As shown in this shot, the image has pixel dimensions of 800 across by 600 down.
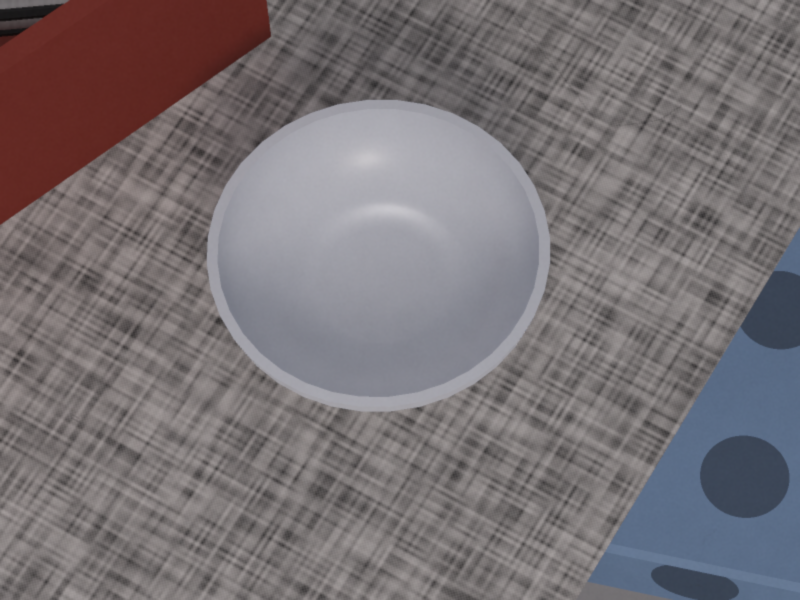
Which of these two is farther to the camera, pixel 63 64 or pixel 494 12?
pixel 494 12

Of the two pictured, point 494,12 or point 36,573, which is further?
point 494,12

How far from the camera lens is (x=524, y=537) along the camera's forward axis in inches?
36.80

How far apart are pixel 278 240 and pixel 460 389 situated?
3.06 inches

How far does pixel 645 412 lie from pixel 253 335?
0.370 ft

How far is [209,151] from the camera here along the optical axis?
991 millimetres

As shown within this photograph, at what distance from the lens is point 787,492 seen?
93.9 cm

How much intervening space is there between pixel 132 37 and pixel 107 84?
0.72 inches

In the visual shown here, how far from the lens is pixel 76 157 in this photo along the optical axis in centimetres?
98.3

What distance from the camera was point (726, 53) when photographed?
39.36 inches

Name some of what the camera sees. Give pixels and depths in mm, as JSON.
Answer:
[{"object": "bowl", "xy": [378, 255], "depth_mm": 970}]

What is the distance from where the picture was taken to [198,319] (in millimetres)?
967

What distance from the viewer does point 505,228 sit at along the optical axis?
96.3cm

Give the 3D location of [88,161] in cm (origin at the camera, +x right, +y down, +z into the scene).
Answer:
(-9.2, -4.1, 98.9)

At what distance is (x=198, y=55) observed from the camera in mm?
986

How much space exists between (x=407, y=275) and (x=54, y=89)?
0.114 metres

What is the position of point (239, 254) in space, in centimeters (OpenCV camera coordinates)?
(-4.6, -1.3, 95.9)
